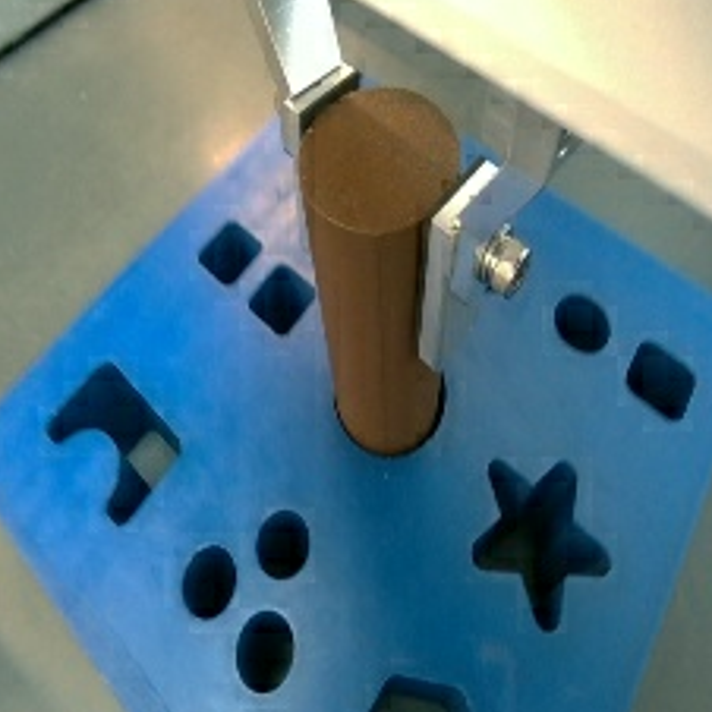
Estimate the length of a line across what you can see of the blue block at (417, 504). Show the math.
True size ≈ 24.4 cm
Edge pixels: (33, 370), (669, 592)
Size in pixels = √((669 - 33)² + (592 - 370)²) = 674 px
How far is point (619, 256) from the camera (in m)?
0.212
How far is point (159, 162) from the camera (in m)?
0.324
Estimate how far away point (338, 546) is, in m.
0.168
